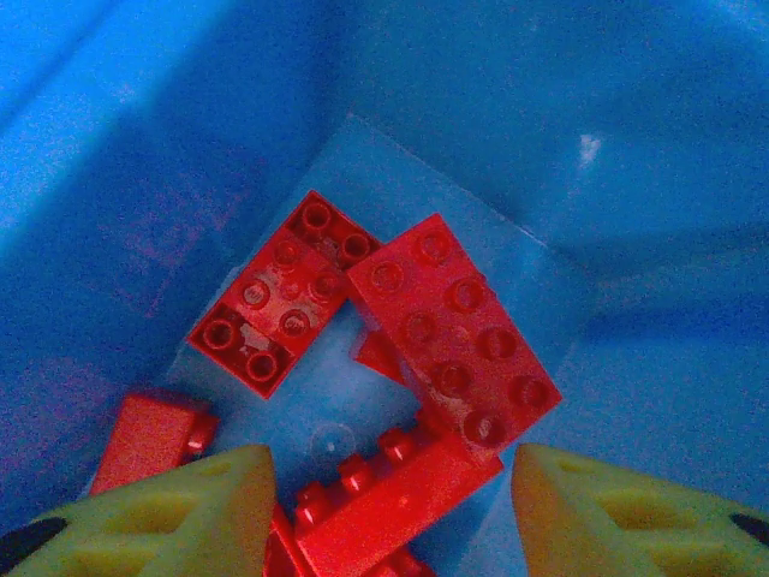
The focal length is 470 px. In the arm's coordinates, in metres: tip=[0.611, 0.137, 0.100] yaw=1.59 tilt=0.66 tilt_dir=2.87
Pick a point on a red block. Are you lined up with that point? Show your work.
Red block: pixel (421, 291)
Spot straight below the gripper: (344, 425)
Gap right in the image: about 0.014 m
Gap up in the image: about 0.041 m
Image right, in the arm's axes = (cos(yaw), sin(yaw)) = (cos(1.59), sin(1.59)) = (-0.019, 1.000)
Image up, in the arm's axes = (-sin(yaw), cos(yaw)) = (-1.000, -0.019)
Move = gap right * image right + gap up * image up = 0.014 * (-0.019, 1.000) + 0.041 * (-1.000, -0.019) = (-0.041, 0.013) m
Target = tip + move = (0.611, 0.137) + (-0.041, 0.013) = (0.570, 0.150) m
Length of the move = sqrt((-0.041)^2 + 0.013^2) = 0.043 m
Lined up (within 0.02 m)? 0.043 >= 0.02, so no
